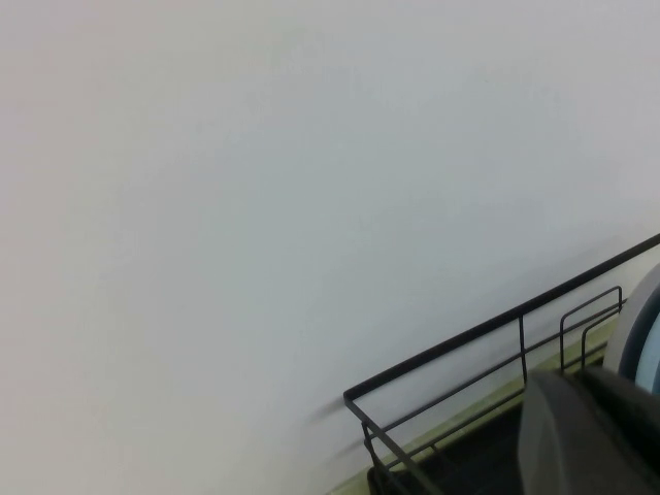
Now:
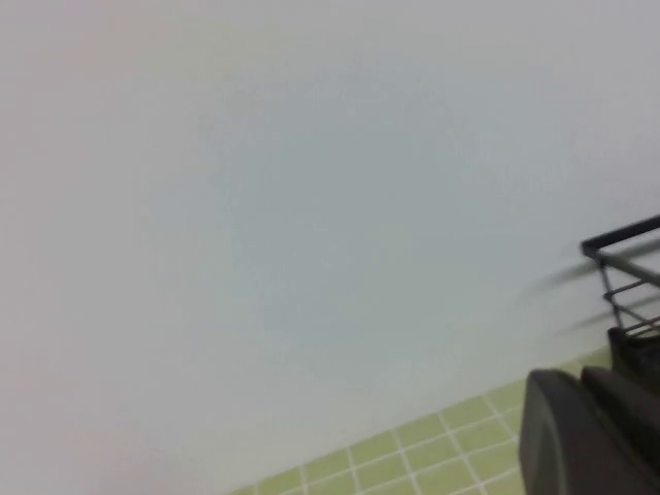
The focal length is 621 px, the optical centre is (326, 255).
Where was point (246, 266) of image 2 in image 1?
out of view
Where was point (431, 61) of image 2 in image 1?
[182, 224]
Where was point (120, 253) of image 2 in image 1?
out of view
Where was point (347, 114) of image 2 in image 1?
[70, 291]
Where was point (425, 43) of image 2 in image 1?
[174, 205]
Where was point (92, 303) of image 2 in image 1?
out of view
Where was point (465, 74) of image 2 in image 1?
[224, 237]
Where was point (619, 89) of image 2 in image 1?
[384, 241]
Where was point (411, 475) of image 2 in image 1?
out of view
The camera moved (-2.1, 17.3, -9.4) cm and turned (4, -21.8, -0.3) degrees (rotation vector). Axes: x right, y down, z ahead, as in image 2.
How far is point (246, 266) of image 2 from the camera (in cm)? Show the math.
In image 1: out of view, so can't triangulate
Depth ≈ 56.4 cm
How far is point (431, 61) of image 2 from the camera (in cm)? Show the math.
In image 1: (182, 224)
Lens distortion: small
Without the rotation = (182, 224) rotated by (-4, 21.8, 0.3) degrees = (422, 268)
Disparity in y = 268 − 61 = 207 px
Pixels from centre = 268 − 255 = 13 px
Depth = (focal length × move down − pixels from centre × move ahead) ÷ disparity = (621 × 17.3 − 13 × (-9.4)) ÷ 207 = (10743.3 − (-122.2)) ÷ 207 = 10865.5 ÷ 207 = 52.5 cm
